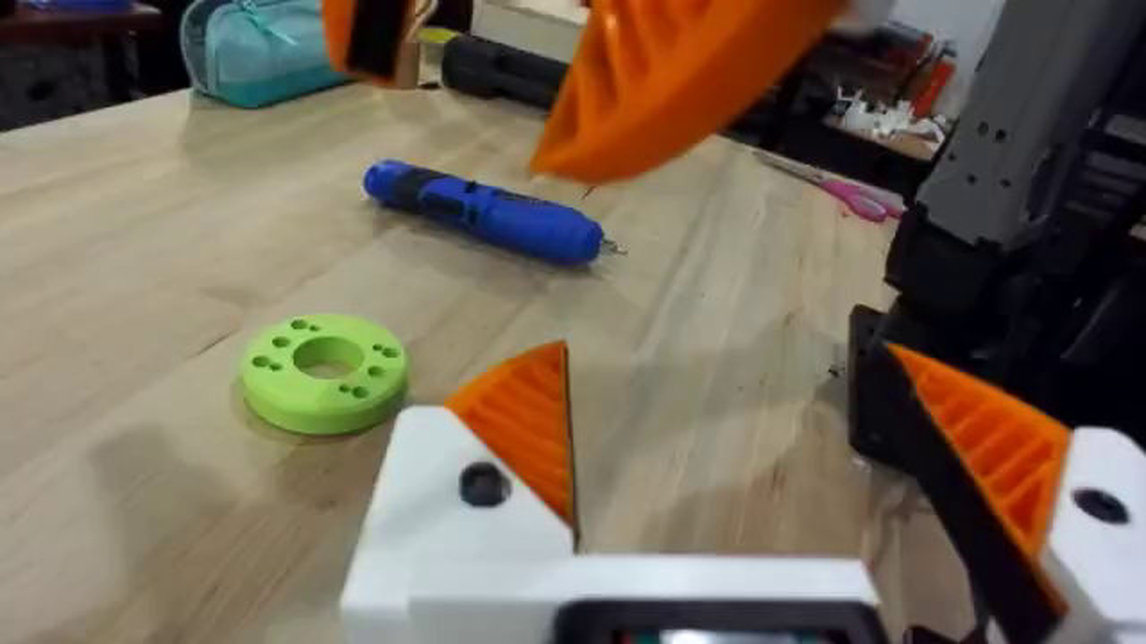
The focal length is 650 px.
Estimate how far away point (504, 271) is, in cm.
52.9
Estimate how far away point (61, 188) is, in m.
0.49
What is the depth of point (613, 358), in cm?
46.6
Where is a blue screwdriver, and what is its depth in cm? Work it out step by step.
Position in the image: (534, 226)
Edge pixels: (365, 176), (622, 253)
Size in the image = √((622 - 365)² + (253 - 176)²) = 268 px
Actual size ≈ 23.5 cm
Depth = focal length · actual size / size in the image = 650 · 23.5 / 268 = 57.0 cm
